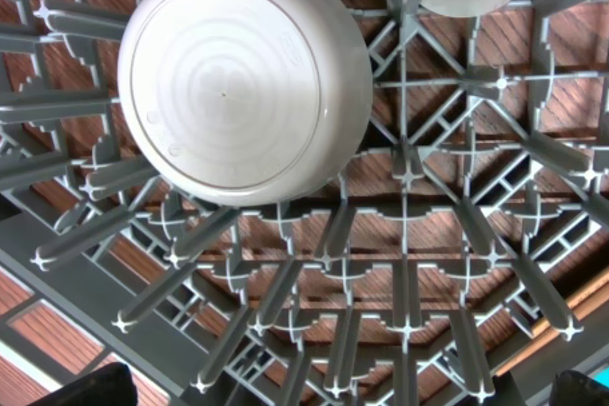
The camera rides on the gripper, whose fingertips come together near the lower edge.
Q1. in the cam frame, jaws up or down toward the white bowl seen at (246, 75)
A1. up

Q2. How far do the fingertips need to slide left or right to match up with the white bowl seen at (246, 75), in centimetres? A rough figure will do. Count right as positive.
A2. -4

